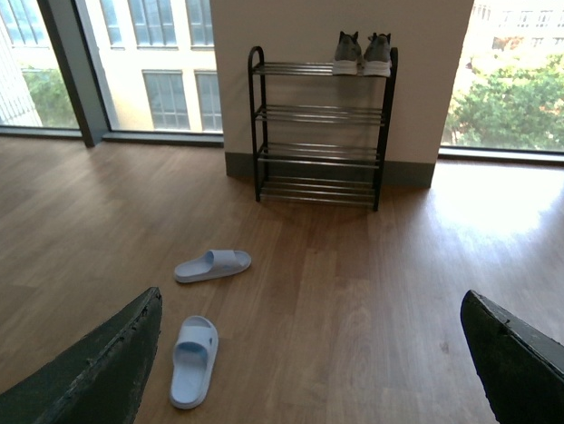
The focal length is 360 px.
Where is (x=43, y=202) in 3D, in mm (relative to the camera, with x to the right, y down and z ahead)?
(-922, -35, 1382)

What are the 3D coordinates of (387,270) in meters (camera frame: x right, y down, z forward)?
(0.308, 0.170, 1.050)

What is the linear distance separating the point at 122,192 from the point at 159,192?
0.147 meters

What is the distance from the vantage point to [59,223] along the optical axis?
49.61 inches

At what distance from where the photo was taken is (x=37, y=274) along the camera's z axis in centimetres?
103.9

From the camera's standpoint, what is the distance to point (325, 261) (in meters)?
1.083

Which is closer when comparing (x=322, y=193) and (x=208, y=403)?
(x=208, y=403)

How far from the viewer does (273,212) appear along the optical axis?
1.323 meters

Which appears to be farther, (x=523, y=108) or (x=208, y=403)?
(x=523, y=108)

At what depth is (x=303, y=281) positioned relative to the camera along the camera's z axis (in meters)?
1.013

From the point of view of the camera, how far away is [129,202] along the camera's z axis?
1.381 meters

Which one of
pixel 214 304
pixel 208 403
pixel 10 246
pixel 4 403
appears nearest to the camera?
pixel 4 403

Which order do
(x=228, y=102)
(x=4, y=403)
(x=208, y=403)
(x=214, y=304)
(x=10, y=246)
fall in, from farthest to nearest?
1. (x=228, y=102)
2. (x=10, y=246)
3. (x=214, y=304)
4. (x=208, y=403)
5. (x=4, y=403)

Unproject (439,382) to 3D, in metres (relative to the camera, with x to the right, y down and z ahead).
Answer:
(0.331, 0.359, 0.747)

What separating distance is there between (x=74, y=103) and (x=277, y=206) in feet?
3.957

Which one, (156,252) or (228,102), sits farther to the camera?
(228,102)

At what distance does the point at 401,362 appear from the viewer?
78.8cm

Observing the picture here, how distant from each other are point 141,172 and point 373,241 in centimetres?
105.3

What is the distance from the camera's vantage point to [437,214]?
4.259 feet

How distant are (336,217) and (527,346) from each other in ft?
4.015

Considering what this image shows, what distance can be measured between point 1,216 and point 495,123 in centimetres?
207.2

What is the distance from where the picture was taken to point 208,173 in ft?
5.203

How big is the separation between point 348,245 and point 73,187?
114.6 cm
